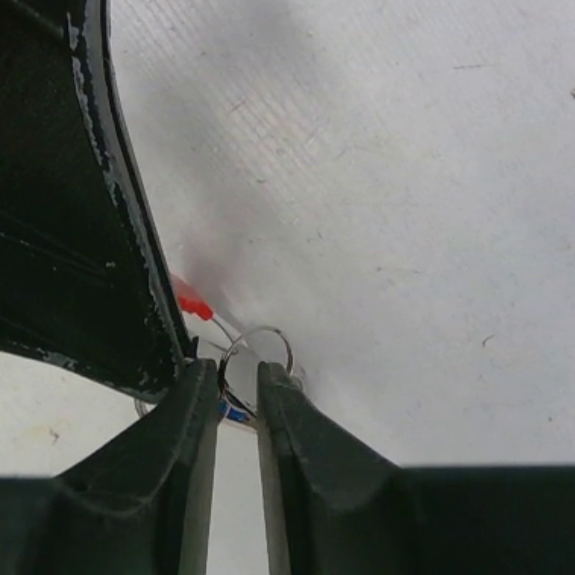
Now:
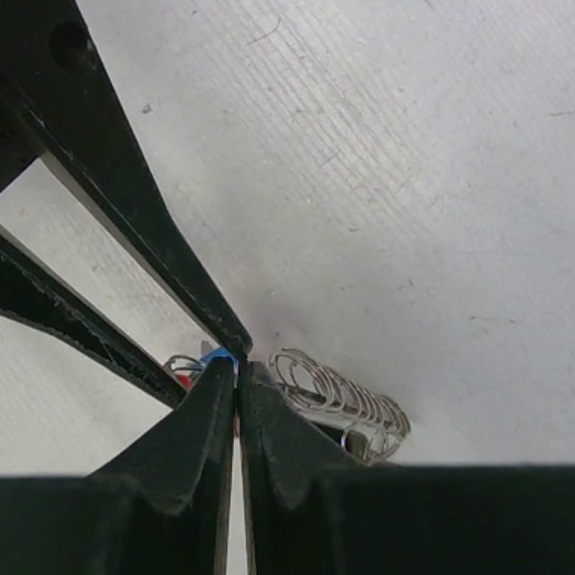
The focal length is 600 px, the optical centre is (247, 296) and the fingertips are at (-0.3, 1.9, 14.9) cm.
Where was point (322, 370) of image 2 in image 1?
[233, 324]
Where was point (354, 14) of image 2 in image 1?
out of view
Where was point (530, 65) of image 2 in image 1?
[434, 16]
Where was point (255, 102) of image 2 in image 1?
[157, 42]
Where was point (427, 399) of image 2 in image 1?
[336, 349]
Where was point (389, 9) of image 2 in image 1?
out of view
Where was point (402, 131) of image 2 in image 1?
[311, 79]
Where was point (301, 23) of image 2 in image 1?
out of view
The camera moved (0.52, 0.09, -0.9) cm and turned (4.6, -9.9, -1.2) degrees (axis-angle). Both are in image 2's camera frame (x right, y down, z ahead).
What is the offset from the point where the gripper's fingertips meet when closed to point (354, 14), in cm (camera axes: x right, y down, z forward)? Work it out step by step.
Match in image 1: out of view, so can't triangulate
Depth by eye ≈ 28.1 cm
Right of the camera ≈ 5.1 cm
Down from the camera ≈ -13.4 cm
From the fingertips = (right, down, depth) - fingertips = (5.1, -13.4, 28.1) - (-0.3, 1.9, 14.9) = (5.4, -15.3, 13.2) cm
Between the fingers? no
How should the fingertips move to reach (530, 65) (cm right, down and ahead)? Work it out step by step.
Match in image 1: (434, 16)
Lens distortion: small
Without the rotation = (434, 16) rotated by (-4.6, 9.9, 1.2) degrees = (552, 60)
Disparity in x = 552 - 530 = 22 px
Pixels from centre = 552 - 247 = 305 px
Depth = (focal length * move right - pixels from centre * move ahead) / disparity = (600 * 0.52 - 305 * (-0.9)) / 22 = (312 - (-274.5)) / 22 = 586.5 / 22 = 26.7 cm
Right of the camera ≈ 12.7 cm
Down from the camera ≈ -10.4 cm
From the fingertips = (right, down, depth) - fingertips = (12.7, -10.4, 26.7) - (-0.3, 1.9, 14.9) = (13.0, -12.3, 11.8) cm
Between the fingers? no
